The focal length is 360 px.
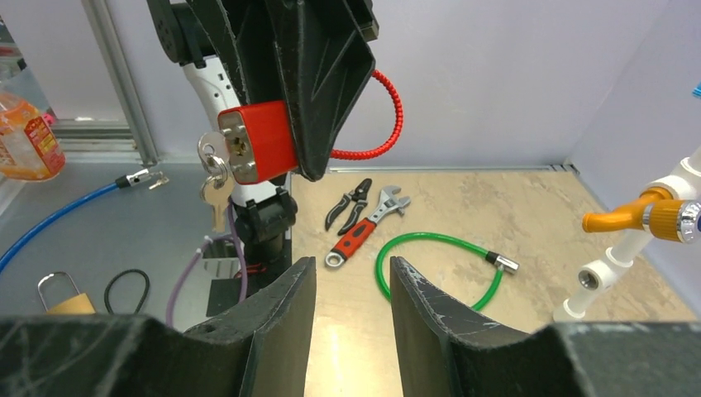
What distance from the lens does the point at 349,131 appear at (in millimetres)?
830

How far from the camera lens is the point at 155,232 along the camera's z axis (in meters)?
0.632

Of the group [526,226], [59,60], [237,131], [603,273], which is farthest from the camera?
[59,60]

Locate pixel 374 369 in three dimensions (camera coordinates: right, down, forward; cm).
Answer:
(2.4, 23.7, 51.1)

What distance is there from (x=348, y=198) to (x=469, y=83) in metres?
0.365

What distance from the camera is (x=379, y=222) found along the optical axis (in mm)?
715

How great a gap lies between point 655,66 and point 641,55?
42 mm

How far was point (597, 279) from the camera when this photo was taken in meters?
0.471

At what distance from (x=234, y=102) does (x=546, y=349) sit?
47.3cm

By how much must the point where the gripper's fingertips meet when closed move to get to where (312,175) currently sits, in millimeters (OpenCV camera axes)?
(-19, -40, 26)

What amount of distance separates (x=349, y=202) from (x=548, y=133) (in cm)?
55.5

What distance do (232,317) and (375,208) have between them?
66.7 centimetres

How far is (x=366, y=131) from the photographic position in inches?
32.86

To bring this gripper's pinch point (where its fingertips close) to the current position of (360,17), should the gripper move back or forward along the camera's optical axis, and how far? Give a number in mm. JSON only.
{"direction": "forward", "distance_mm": 47}

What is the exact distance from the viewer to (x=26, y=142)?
0.627m

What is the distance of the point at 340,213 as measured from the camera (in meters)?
0.718

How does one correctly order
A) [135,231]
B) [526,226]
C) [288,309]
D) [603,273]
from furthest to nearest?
[526,226] > [135,231] > [603,273] > [288,309]

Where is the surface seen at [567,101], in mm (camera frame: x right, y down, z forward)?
(497, -241, 841)

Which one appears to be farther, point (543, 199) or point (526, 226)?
point (543, 199)

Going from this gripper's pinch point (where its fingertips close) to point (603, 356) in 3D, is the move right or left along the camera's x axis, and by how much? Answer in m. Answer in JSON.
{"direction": "right", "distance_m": 0.024}

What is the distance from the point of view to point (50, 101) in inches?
34.74

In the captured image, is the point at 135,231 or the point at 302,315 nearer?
the point at 302,315

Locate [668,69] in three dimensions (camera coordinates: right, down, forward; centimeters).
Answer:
(61.3, -26.3, 69.9)

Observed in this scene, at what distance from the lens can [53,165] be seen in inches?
27.02

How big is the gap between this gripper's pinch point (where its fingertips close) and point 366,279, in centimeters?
48.0

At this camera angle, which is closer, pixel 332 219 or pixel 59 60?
pixel 332 219

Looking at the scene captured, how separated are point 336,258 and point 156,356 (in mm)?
610
